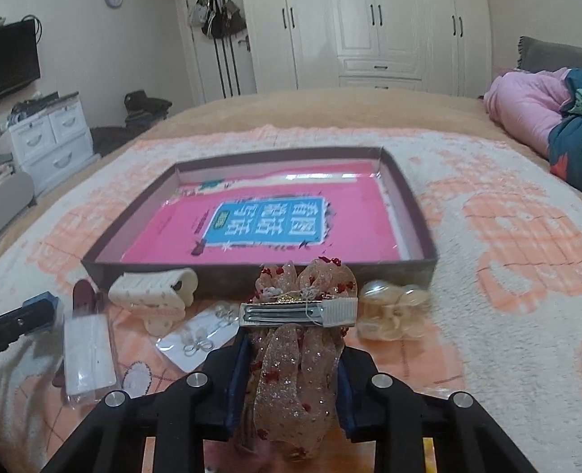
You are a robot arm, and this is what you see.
- How far does the spot at (111,115) lie from the point of view of this shot? (Unit: centimeters) Digits only.
= 179.6
- In this image, is the spot at (174,321) over 30 centimetres away from the camera? True or false?
= false
- closer to camera: the spot at (388,167) or the spot at (140,119)?
= spot at (388,167)
- So how far away from us is the spot at (186,232) in this picture? (Unit: centimeters) Digits only.
= 28.6
- camera distance: the spot at (341,139) less than the spot at (354,67)? True or false?
= true
